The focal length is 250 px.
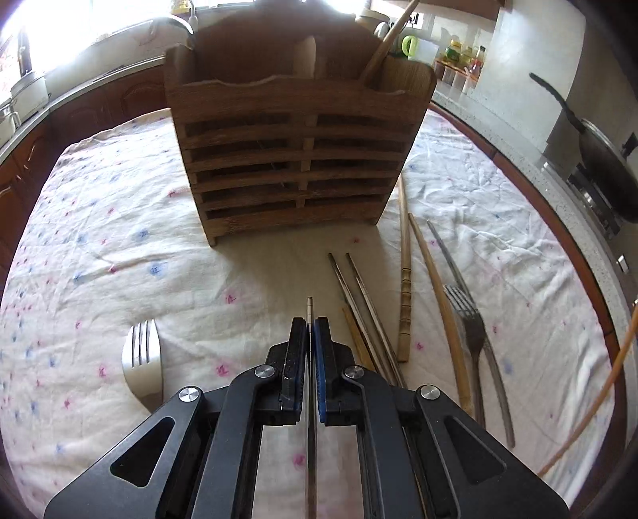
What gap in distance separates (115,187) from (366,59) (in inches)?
10.61

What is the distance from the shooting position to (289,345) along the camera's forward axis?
95mm

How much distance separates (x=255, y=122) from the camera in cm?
10.8

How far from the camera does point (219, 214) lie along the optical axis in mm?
154

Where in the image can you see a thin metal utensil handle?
(309, 310)

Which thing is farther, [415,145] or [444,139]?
[444,139]

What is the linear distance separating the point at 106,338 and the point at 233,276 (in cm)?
10.3

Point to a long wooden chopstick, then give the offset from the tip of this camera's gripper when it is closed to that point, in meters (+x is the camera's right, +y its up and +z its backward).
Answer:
[443,311], offset (0.101, -0.002, -0.030)

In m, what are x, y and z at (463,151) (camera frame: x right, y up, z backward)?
(0.279, 0.197, -0.343)

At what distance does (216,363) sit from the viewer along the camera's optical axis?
126mm

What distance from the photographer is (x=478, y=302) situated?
0.556 ft

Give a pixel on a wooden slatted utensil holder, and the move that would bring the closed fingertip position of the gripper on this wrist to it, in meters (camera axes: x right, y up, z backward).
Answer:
(295, 152), offset (-0.006, 0.096, 0.002)

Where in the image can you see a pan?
(598, 160)

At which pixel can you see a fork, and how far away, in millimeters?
(473, 323), 152 millimeters

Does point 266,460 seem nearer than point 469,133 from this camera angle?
Yes

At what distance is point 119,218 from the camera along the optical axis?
0.579 ft

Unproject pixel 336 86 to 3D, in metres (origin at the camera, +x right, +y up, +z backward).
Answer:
(0.015, 0.087, -0.099)

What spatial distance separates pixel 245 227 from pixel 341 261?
73 mm

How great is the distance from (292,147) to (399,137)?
6.9 centimetres

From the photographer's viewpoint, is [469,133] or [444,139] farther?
[469,133]

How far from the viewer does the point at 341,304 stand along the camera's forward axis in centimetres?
15.8

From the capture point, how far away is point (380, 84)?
0.137 m
